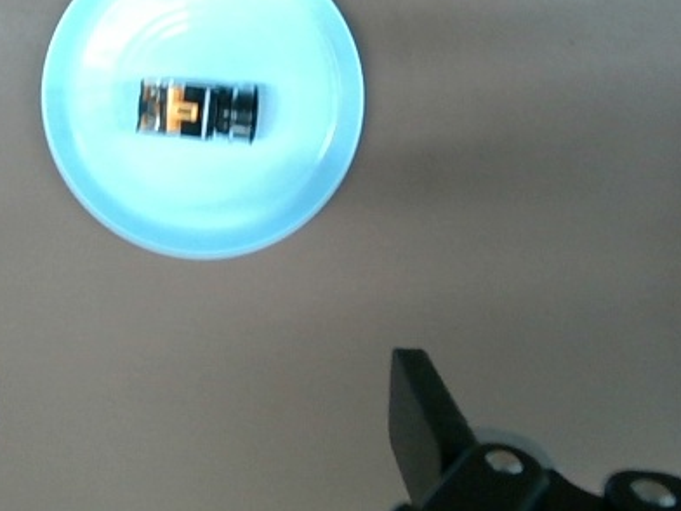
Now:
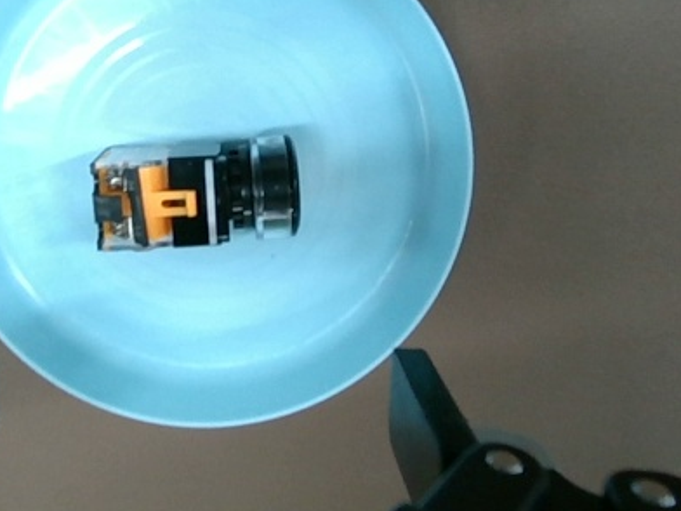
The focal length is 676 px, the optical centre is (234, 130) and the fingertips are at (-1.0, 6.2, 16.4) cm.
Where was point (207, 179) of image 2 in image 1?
[206, 100]
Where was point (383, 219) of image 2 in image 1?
[305, 150]
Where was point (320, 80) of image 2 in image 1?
[282, 59]
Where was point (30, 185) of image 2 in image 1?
[97, 92]
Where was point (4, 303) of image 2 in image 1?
[71, 161]
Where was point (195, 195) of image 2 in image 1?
[197, 107]
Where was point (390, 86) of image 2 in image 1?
[322, 69]
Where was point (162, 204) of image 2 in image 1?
[177, 110]
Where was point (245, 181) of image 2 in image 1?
[227, 106]
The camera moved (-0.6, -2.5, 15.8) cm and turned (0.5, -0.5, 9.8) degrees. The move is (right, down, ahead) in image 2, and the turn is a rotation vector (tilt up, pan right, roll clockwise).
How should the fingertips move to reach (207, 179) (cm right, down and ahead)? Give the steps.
In image 1: (206, 100)
Lens distortion: small
With the camera's turn undone = (206, 100) rotated by (-0.5, 0.5, -9.8) degrees = (208, 111)
Parallax in y = 111 − 179 = -68 px
Pixels from centre = 111 − 130 = -19 px
Depth = (focal length × move down − pixels from centre × move ahead) ÷ parallax = (676 × (-2.5) − (-19) × 15.8) ÷ (-68) = (-1690 − (-300.2)) ÷ (-68) = -1389.8 ÷ (-68) = 20.4 cm
Right of the camera = (x − centre x) × depth ÷ focal length = (207 − 234) × 20.4 ÷ 676 = -0.8 cm
Down from the camera = (y − centre y) × depth ÷ focal length = (179 − 130) × 20.4 ÷ 676 = 1.5 cm
From the fingertips = (right, down, depth) − fingertips = (-0.8, 1.5, 20.4) − (-1.0, 6.2, 16.4) = (0.2, -4.7, 4.0) cm
Between the fingers? no
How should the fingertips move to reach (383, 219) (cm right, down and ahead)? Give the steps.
In image 1: (305, 150)
Lens distortion: small
With the camera's turn undone = (305, 150) rotated by (-0.5, 0.5, -9.8) degrees = (314, 143)
Parallax in y = 143 − 219 = -76 px
Pixels from centre = 143 − 130 = 13 px
Depth = (focal length × move down − pixels from centre × move ahead) ÷ parallax = (676 × (-2.5) − 13 × 15.8) ÷ (-76) = (-1690 − 205.4) ÷ (-76) = -1895.4 ÷ (-76) = 24.9 cm
Right of the camera = (x − centre x) × depth ÷ focal length = (383 − 234) × 24.9 ÷ 676 = 5.5 cm
Down from the camera = (y − centre y) × depth ÷ focal length = (219 − 130) × 24.9 ÷ 676 = 3.3 cm
From the fingertips = (right, down, depth) − fingertips = (5.5, 3.3, 24.9) − (-1.0, 6.2, 16.4) = (6.5, -2.9, 8.5) cm
Between the fingers? no
